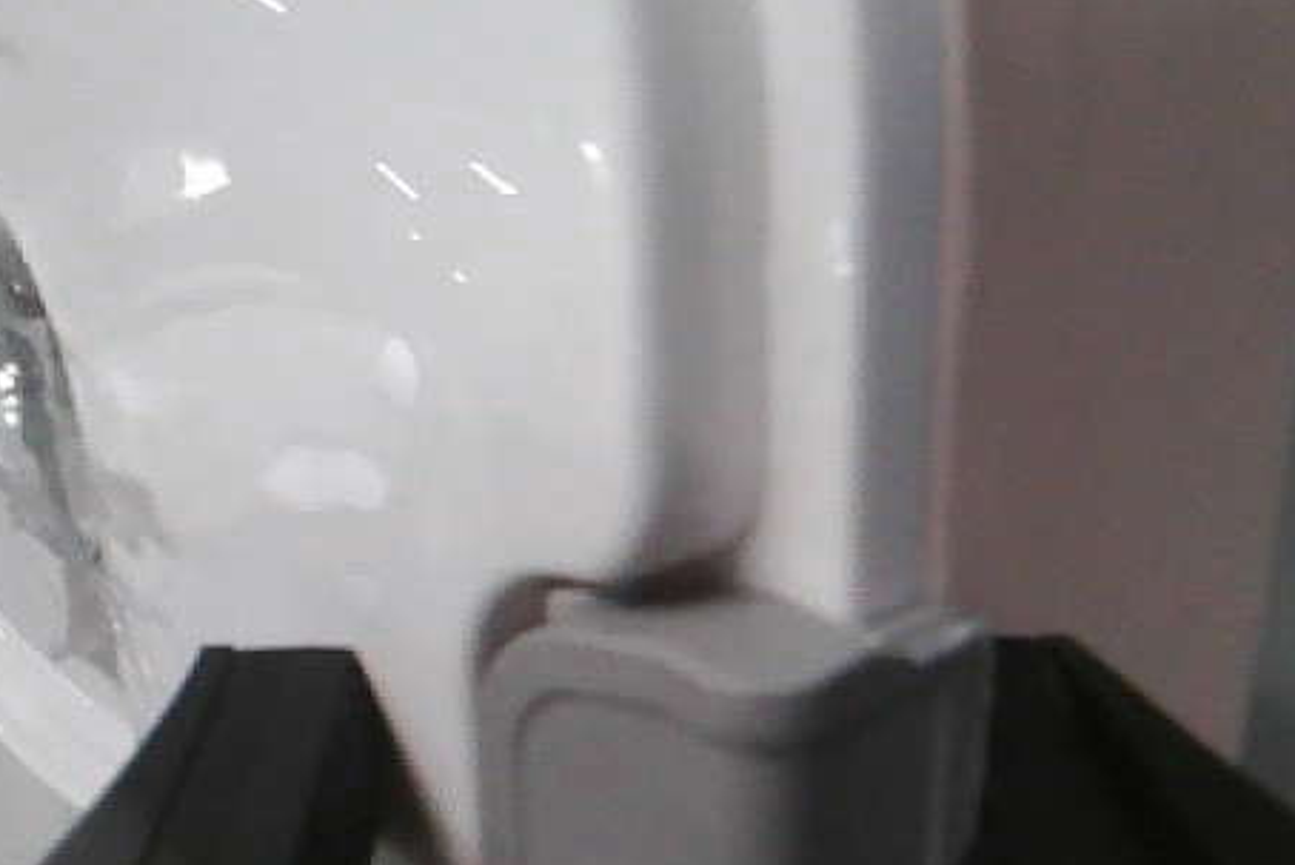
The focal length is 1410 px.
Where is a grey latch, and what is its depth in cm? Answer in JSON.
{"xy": [737, 783], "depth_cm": 7.8}
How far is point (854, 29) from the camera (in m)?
0.076
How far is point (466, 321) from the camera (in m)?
0.091
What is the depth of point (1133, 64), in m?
0.087
